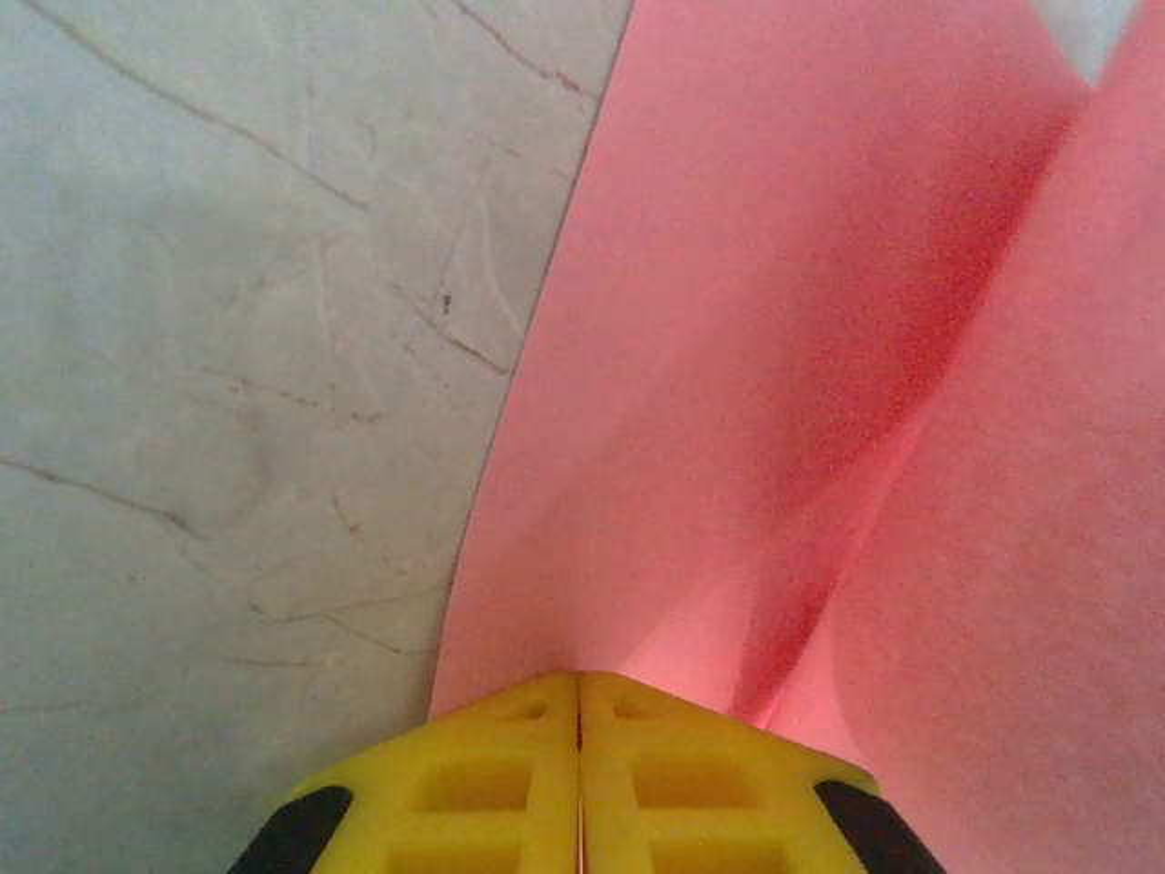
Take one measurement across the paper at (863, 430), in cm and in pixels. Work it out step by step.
Real size: about 6.6 cm
Edges: (502, 418), (1142, 441)
Apparent size = sqrt((1142 - 502)^2 + (441 - 418)^2) = 640 px
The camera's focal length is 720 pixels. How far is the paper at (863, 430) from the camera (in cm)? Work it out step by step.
Distance = focal length * real size / apparent size = 720 * 6.6 / 640 = 7.4 cm
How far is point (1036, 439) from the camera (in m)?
0.08
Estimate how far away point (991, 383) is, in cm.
9.3
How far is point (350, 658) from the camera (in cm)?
7.0
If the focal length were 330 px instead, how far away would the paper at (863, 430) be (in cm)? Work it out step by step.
Distance = focal length * real size / apparent size = 330 * 6.6 / 640 = 3.4 cm
